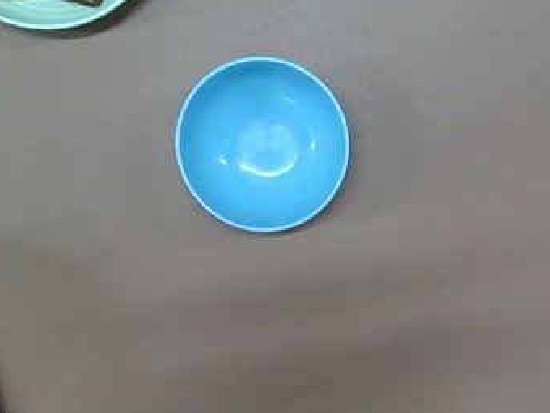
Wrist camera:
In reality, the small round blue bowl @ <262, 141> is 0.136m wide.
